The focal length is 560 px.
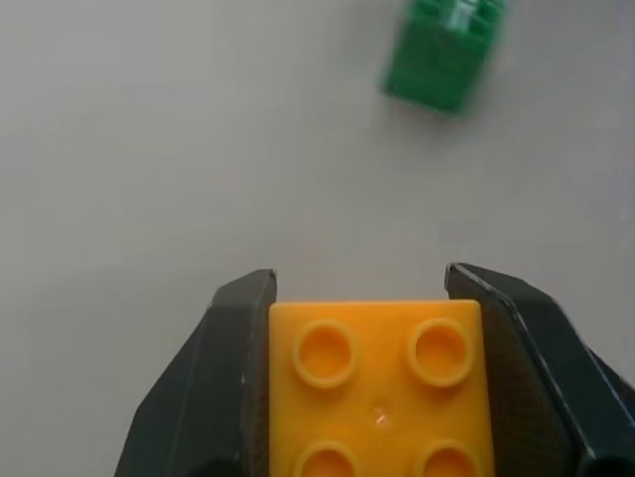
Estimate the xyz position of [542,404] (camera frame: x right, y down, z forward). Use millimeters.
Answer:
(26, 19, 64)

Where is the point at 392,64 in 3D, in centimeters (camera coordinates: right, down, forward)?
(2.6, -6.0, 19.3)

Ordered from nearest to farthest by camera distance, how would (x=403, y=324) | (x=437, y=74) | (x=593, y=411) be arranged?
(x=593, y=411) → (x=403, y=324) → (x=437, y=74)

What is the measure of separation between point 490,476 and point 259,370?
0.116 feet

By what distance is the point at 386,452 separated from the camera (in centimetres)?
7.8

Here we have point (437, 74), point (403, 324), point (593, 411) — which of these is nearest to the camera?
point (593, 411)

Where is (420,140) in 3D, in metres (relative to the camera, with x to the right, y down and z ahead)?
(0.036, -0.034, 0.196)

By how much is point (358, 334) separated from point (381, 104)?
0.134m

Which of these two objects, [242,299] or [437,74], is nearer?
[242,299]

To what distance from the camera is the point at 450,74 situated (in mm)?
189

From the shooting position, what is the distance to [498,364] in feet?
0.250

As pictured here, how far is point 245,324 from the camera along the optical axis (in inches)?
2.92

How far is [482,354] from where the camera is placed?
82 mm

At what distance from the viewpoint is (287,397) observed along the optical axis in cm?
8.0

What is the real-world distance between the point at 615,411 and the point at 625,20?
20.6cm

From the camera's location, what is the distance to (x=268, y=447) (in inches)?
3.01

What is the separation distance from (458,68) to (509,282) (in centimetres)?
12.1

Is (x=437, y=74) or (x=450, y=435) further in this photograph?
(x=437, y=74)

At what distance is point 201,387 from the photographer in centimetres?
6.5

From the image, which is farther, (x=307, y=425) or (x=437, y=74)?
(x=437, y=74)

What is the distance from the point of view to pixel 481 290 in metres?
0.084

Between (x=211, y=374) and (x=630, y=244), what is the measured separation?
0.169 metres
